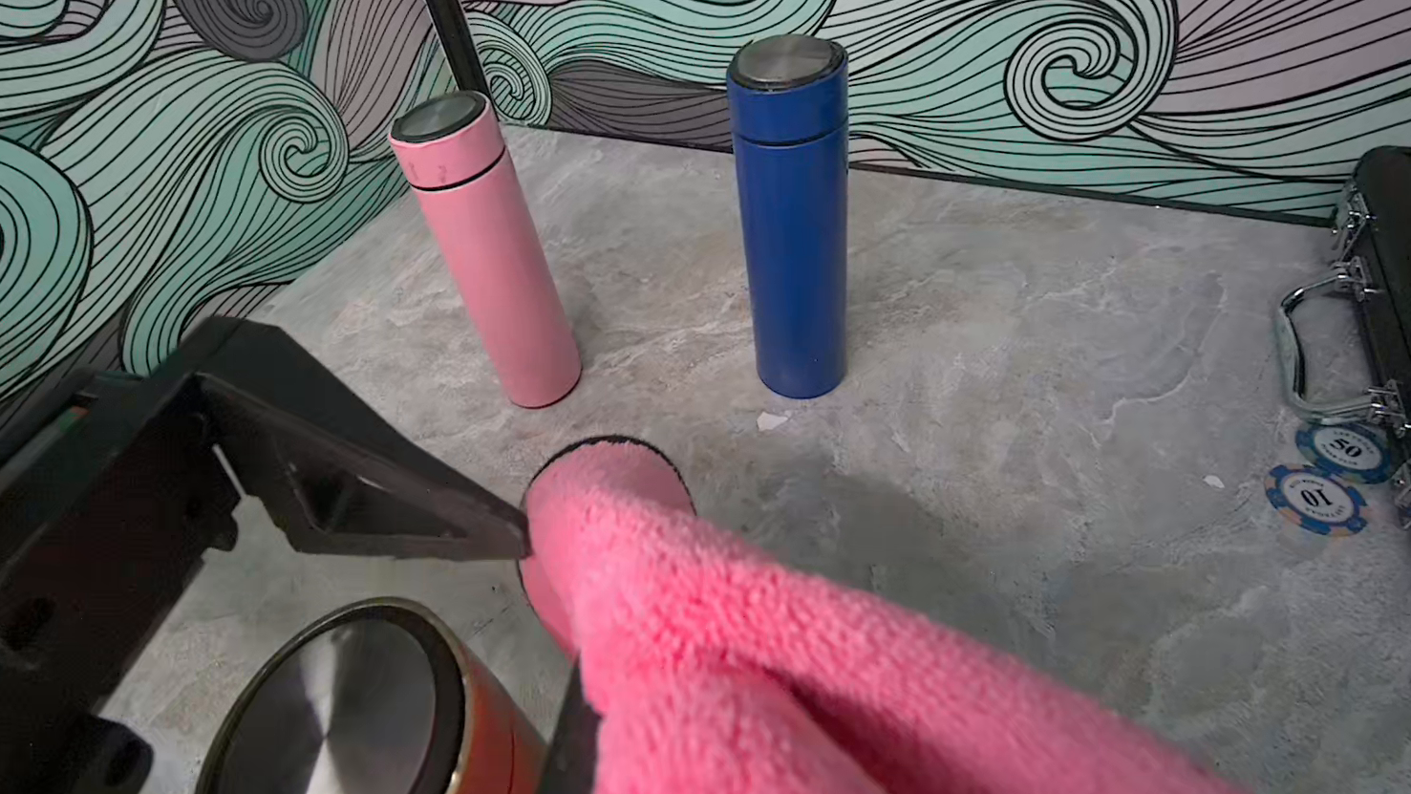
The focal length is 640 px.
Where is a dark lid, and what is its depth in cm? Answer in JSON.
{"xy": [441, 116], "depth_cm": 39.2}
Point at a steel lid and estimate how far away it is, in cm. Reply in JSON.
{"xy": [333, 757], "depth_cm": 13.4}
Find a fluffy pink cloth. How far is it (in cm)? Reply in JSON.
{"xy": [823, 741], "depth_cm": 6.0}
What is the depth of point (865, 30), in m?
0.623
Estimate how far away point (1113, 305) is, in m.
0.468
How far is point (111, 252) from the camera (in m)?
0.637
